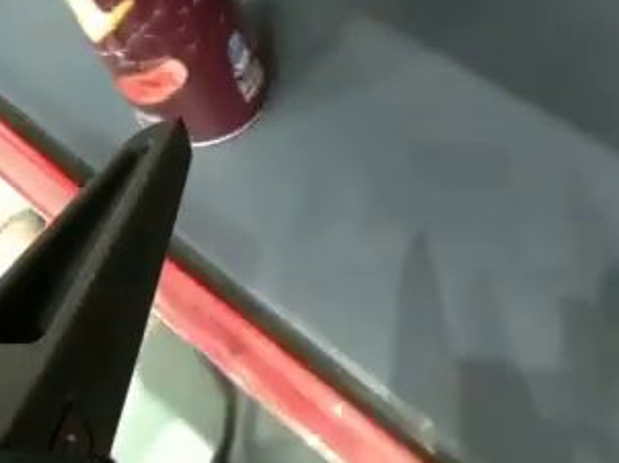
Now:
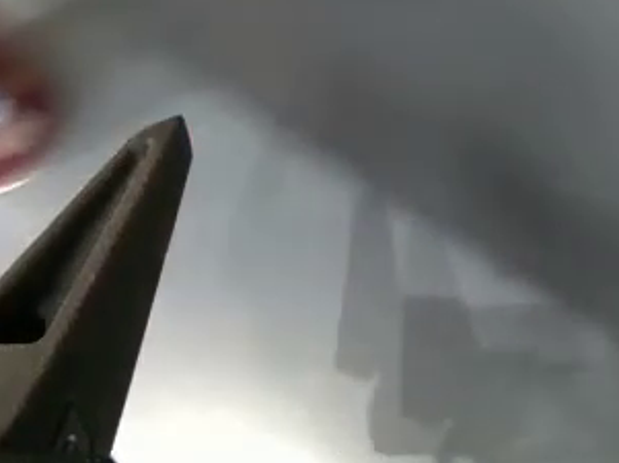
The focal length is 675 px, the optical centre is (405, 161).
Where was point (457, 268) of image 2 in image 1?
[592, 157]
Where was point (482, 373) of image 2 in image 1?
[615, 243]
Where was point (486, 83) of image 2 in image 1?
[618, 8]
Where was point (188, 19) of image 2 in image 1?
out of view
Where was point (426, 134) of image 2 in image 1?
[564, 48]
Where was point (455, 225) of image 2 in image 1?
[590, 122]
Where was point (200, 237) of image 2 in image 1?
[366, 122]
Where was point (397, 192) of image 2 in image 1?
[538, 94]
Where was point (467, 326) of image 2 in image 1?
[601, 204]
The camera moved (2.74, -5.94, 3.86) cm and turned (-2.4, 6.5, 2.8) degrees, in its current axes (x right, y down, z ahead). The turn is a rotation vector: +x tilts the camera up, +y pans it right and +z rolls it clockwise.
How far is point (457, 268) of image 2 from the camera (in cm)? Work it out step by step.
Match in image 1: (592, 157)
Lens distortion: small
Without the rotation = (592, 157) rotated by (2.4, -6.5, -2.8) degrees = (511, 122)
Shift in y = 122 - 268 = -146 px
Pixels from centre = 122 - 161 = -39 px
Depth = (focal length * move down - pixels from centre * move ahead) / shift = (675 * (-5.94) - (-39) * 3.86) / (-146) = (-4009.5 - (-150.54)) / (-146) = -3858.96 / (-146) = 26.4 cm
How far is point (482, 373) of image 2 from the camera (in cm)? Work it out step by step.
Match in image 1: (615, 243)
Lens distortion: small
Without the rotation = (615, 243) rotated by (2.4, -6.5, -2.8) degrees = (536, 204)
Shift in y = 204 - 373 = -169 px
Pixels from centre = 204 - 161 = 43 px
Depth = (focal length * move down - pixels from centre * move ahead) / shift = (675 * (-5.94) - 43 * 3.86) / (-169) = (-4009.5 - 165.98) / (-169) = -4175.48 / (-169) = 24.7 cm
